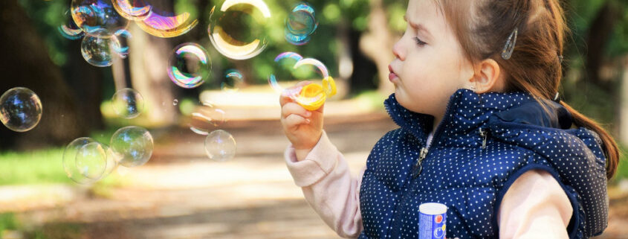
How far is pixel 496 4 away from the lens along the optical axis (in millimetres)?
1690

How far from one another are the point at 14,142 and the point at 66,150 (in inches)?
210

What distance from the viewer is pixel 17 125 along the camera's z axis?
11.7ft

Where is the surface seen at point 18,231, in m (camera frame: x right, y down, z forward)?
(-2.10, 0.80, 5.01)

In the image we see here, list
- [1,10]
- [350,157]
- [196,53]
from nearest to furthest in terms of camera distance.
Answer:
1. [196,53]
2. [1,10]
3. [350,157]

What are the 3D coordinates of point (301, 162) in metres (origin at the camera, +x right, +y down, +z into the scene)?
(-0.04, 0.12, 2.00)

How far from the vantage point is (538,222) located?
153 centimetres

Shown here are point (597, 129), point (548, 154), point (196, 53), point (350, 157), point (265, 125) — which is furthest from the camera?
point (265, 125)

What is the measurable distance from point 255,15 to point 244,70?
34414 millimetres

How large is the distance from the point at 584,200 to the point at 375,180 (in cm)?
54

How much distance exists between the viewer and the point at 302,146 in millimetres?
2035

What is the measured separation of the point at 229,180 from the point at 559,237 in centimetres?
677

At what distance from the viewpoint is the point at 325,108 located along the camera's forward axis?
20172mm

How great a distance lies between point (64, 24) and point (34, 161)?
4.52m

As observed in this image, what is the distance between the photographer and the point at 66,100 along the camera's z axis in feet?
27.8

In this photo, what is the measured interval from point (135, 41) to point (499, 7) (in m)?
13.4

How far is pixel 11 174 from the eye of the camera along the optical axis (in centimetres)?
714

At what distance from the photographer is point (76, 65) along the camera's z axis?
46.6 ft

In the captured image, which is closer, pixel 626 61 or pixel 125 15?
pixel 125 15

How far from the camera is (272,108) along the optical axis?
67.7 feet

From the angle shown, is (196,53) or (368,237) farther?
(196,53)

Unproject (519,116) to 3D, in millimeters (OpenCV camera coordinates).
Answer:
(479, -7, 1645)

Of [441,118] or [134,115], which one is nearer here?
[441,118]
